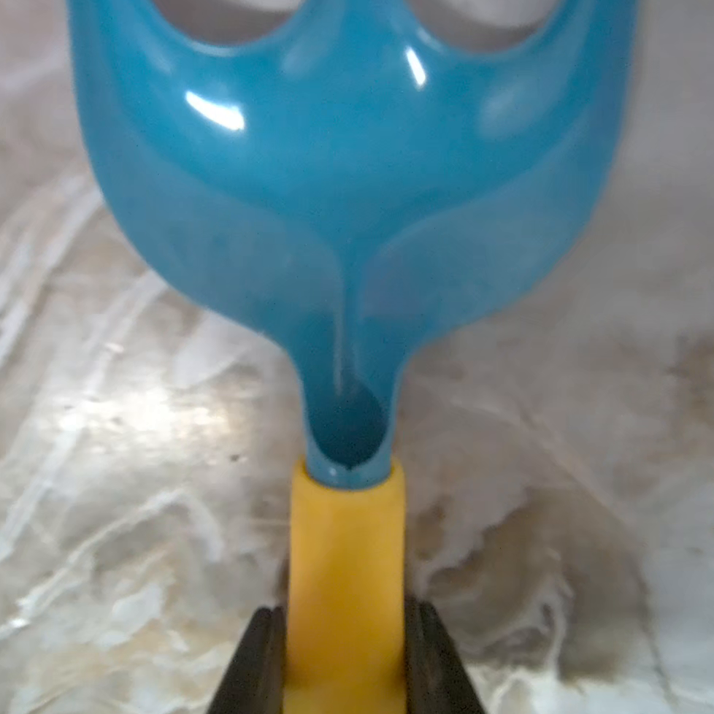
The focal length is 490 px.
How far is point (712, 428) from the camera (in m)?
0.083
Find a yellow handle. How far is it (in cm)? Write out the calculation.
Pixel: (344, 669)
Edge pixels: (287, 627), (403, 627)
Size in the image = 403 - 287 = 116 px
Actual size ~ 1.8 cm
Depth = focal length * actual size / size in the image = 490 * 1.8 / 116 = 7.6 cm
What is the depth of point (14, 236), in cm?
8.1
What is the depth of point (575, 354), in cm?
8.0
